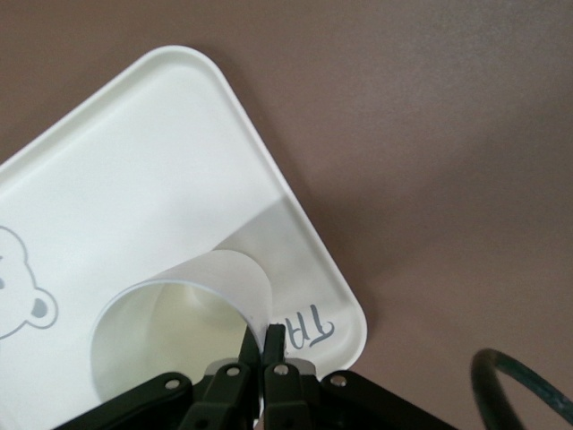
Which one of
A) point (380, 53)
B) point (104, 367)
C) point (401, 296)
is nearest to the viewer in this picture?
point (104, 367)

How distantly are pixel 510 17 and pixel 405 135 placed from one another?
7.8 cm

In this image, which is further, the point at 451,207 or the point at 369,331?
the point at 369,331

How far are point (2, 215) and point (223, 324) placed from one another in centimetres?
16.7

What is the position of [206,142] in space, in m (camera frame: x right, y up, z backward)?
(-0.049, 0.044, -0.206)

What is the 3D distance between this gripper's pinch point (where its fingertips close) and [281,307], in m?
0.056

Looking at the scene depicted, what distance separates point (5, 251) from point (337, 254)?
0.224 metres

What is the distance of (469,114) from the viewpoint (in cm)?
19.0

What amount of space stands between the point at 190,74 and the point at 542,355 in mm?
268

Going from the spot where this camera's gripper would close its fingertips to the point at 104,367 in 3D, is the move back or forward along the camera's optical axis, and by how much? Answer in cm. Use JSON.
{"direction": "back", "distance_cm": 2.5}

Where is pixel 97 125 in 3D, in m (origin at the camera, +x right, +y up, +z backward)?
(-0.118, 0.056, -0.212)

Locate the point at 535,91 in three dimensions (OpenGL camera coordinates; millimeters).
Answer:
(132, 67, -184)

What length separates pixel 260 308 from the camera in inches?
6.03

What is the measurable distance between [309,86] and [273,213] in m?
0.077

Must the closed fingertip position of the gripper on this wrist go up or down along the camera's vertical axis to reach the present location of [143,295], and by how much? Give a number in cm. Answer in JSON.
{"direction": "up", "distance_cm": 2.3}

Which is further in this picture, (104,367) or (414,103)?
(414,103)

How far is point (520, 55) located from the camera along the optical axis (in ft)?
0.596

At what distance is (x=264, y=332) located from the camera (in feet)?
0.486

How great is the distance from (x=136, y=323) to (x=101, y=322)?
2.8 centimetres

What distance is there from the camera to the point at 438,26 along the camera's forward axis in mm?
184

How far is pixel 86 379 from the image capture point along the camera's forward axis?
24.7 centimetres

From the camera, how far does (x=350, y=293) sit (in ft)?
0.683

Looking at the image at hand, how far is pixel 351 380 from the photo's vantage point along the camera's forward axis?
0.354 ft

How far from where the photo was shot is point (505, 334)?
209mm

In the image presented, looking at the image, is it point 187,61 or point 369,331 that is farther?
point 369,331

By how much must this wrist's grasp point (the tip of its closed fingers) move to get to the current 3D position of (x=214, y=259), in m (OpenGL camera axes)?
(-0.029, 0.037, -0.022)

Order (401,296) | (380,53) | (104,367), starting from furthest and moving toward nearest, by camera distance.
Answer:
1. (401,296)
2. (380,53)
3. (104,367)
